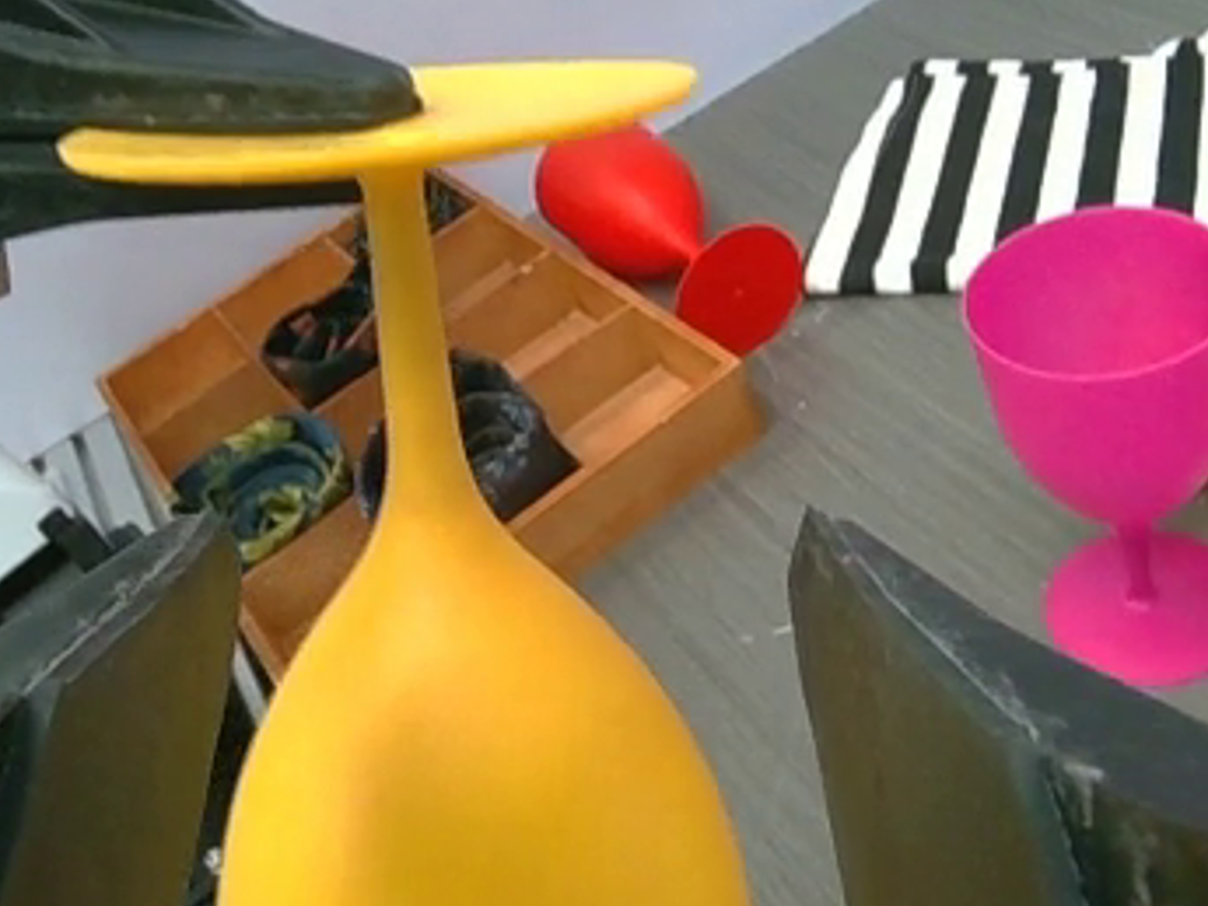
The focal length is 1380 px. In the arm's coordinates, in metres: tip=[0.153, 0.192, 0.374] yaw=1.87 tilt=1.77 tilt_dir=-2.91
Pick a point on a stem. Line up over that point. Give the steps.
Stem: pixel (428, 477)
Spot straight below the gripper: (623, 757)
Error right in the picture ~ -0.014 m
Error up in the picture ~ 0.023 m
Picture right, in the arm's axes = (cos(yaw), sin(yaw)) = (cos(1.87), sin(1.87)) = (-0.295, 0.956)
Picture up, in the arm's axes = (-sin(yaw), cos(yaw)) = (-0.956, -0.295)
Move = error right * picture right + error up * picture up = -0.014 * (-0.295, 0.956) + 0.023 * (-0.956, -0.295) = (-0.018, -0.020) m
New position = tip + move = (0.153, 0.192) + (-0.018, -0.020) = (0.135, 0.172) m
Distance to move = sqrt((-0.018)**2 + (-0.020)**2) = 0.027 m
Lined up already (within 0.02 m)? 0.027 >= 0.02, so no
